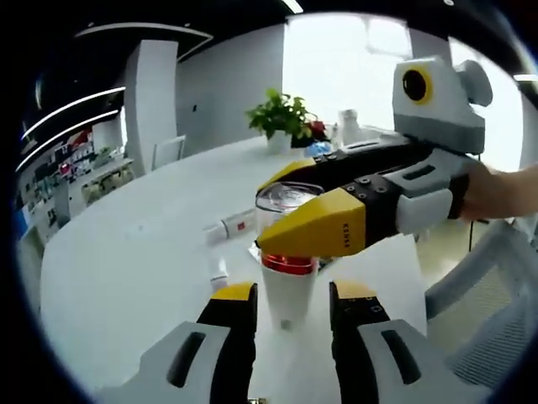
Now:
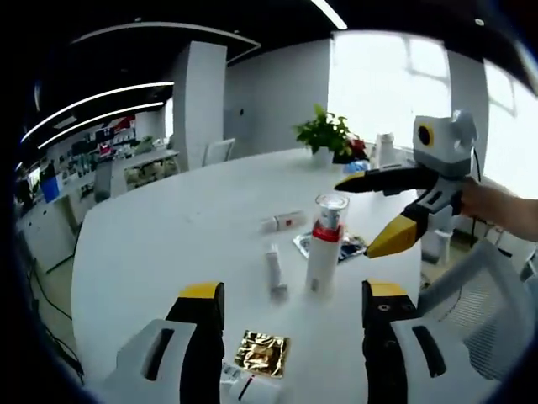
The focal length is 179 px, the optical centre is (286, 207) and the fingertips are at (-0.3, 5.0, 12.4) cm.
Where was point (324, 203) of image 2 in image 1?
[268, 199]
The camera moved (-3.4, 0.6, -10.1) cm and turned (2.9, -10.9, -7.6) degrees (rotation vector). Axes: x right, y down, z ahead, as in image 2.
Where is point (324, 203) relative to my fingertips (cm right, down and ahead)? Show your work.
Same point in image 1: (268, 199)
Lens distortion: small
With the camera's turn undone = (268, 199) rotated by (-2.9, 10.9, 7.6) degrees = (303, 208)
Shift in x = 303 - 324 = -21 px
Pixels from centre = 303 - 286 = 17 px
Depth = (focal length * move right - pixels from centre * move ahead) / shift = (179 * (-3.4) - 17 * (-10.1)) / (-21) = (-608.6 - (-171.7)) / (-21) = -436.9 / (-21) = 20.8 cm
Right of the camera = (x - centre x) * depth / focal length = (324 - 286) * 20.8 / 179 = 4.4 cm
Down from the camera = (y - centre y) * depth / focal length = (203 - 207) * 20.8 / 179 = -0.5 cm
Offset = (right, down, depth) - fingertips = (4.4, -0.5, 20.8) - (-0.3, 5.0, 12.4) = (4.7, -5.5, 8.4) cm
Between the fingers? no
